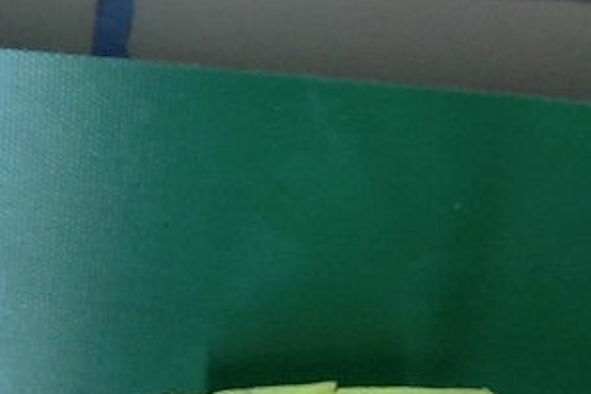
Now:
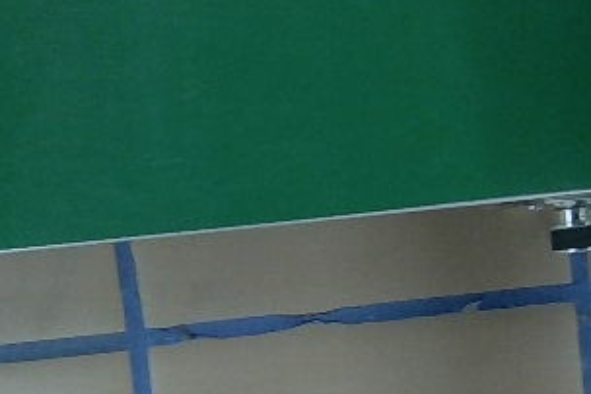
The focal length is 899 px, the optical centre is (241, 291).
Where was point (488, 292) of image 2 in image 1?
out of view
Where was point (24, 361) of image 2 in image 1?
out of view
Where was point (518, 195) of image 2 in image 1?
out of view
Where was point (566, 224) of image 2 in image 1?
out of view
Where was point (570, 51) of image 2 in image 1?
out of view
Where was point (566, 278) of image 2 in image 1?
out of view
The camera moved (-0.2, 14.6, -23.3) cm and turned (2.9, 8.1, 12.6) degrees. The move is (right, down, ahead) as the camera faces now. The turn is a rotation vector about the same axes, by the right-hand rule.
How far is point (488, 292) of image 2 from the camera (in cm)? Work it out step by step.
In image 1: out of view, so can't triangulate
Depth ≈ 48.1 cm
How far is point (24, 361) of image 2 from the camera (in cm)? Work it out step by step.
In image 1: out of view, so can't triangulate
Depth ≈ 47.4 cm
